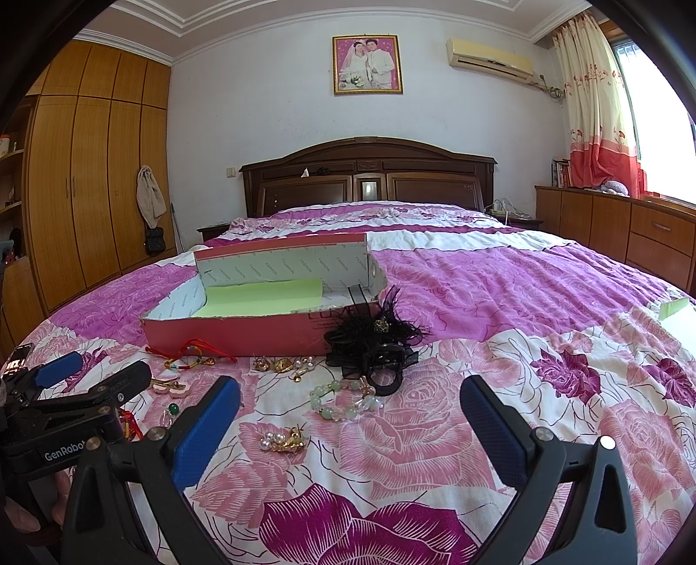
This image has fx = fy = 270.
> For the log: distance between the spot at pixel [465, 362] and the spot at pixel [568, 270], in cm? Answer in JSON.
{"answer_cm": 42.0}
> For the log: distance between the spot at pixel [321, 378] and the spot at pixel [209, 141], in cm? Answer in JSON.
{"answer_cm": 249.1}
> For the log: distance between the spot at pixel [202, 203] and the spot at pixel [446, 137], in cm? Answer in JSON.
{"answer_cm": 215.3}
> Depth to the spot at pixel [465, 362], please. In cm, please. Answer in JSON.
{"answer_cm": 21.5}
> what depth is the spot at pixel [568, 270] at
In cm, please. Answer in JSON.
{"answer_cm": 41.0}
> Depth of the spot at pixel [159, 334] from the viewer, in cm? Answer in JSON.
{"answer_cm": 23.8}
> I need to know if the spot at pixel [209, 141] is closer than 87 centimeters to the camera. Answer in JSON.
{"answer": false}
